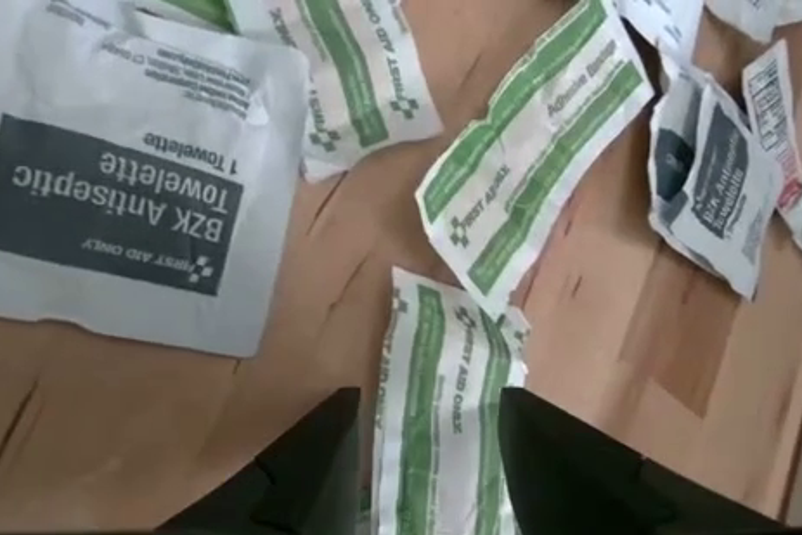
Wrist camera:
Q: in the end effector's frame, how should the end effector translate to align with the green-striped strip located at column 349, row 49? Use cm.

Left 1.7 cm / up 6.6 cm.

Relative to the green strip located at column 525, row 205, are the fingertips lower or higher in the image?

Lower.

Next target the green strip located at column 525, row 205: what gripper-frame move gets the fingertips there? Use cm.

Right 2.2 cm / up 3.4 cm / forward 3.3 cm.

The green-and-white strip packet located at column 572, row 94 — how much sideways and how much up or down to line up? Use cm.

Right 3.6 cm / up 5.8 cm.

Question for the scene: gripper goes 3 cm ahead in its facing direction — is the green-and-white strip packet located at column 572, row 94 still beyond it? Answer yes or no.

Yes.

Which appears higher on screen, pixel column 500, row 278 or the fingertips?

Pixel column 500, row 278.

